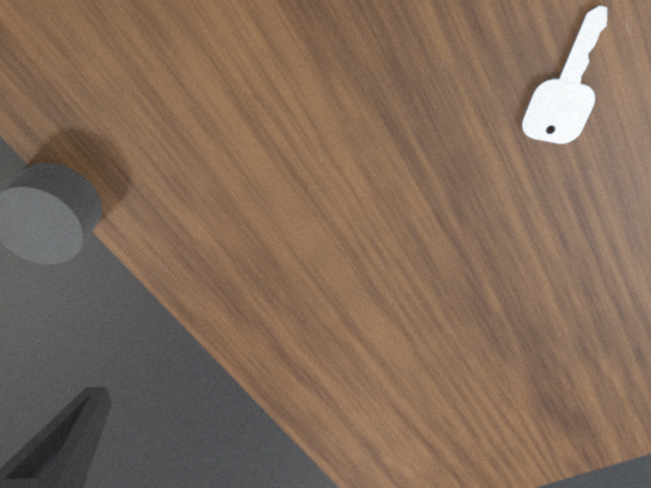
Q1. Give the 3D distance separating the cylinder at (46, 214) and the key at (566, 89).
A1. Approximately 8.1 inches

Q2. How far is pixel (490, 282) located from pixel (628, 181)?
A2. Approximately 2.8 inches

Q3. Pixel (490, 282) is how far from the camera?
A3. Approximately 10.3 inches

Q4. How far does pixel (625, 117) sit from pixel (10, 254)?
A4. Approximately 10.7 inches

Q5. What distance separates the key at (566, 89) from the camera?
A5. Approximately 8.2 inches

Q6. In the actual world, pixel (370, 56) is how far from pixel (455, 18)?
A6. Approximately 1.3 inches

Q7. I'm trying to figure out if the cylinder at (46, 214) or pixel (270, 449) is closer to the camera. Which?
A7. The cylinder at (46, 214)

